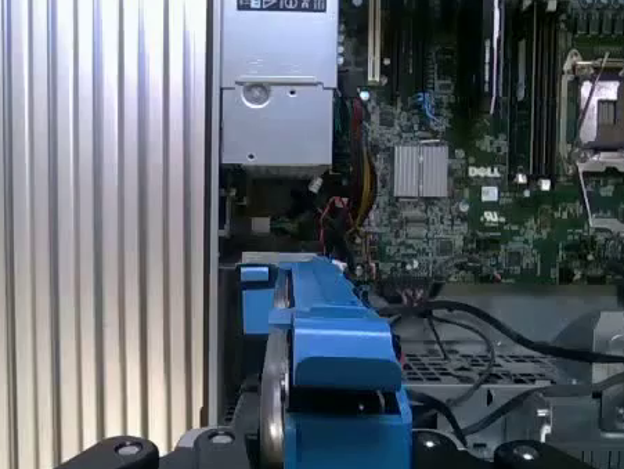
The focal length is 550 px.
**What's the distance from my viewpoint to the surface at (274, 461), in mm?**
Approximately 99 millimetres.

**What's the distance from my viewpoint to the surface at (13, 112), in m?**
I'd say 0.454 metres.

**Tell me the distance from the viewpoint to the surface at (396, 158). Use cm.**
That's 45.6 centimetres.

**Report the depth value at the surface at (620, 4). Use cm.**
Estimated at 46.8 centimetres.

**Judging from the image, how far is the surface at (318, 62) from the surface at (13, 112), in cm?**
Roughly 29.9 centimetres.

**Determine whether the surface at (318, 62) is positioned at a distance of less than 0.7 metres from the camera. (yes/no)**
yes

